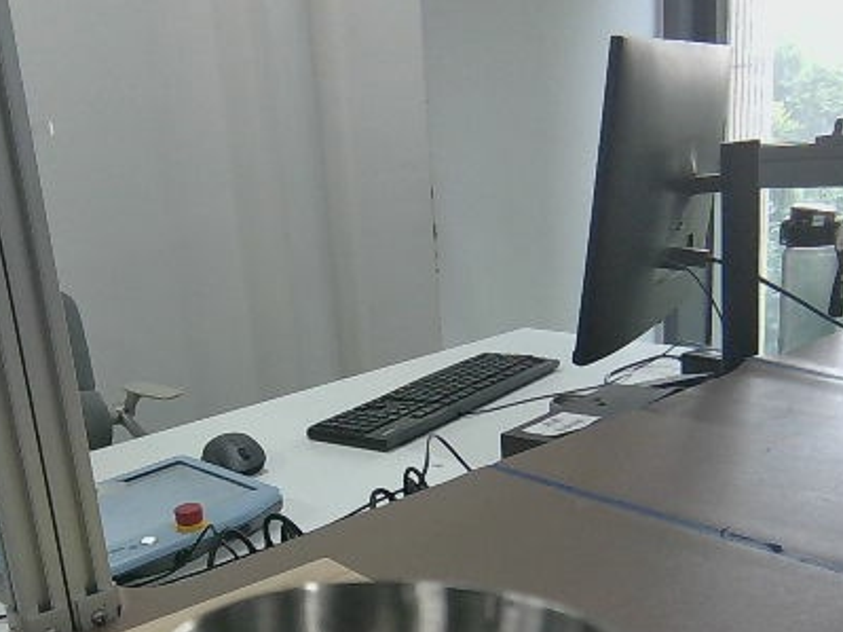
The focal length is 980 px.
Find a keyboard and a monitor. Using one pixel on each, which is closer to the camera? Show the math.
Keyboard: pixel (408, 411), depth ≈ 135.3 cm
Monitor: pixel (666, 87), depth ≈ 102.9 cm
Compare the depths: 102.9 < 135.3
Closer to the camera: monitor
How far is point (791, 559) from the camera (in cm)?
63.9
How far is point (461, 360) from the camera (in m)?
1.639
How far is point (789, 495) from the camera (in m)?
0.735
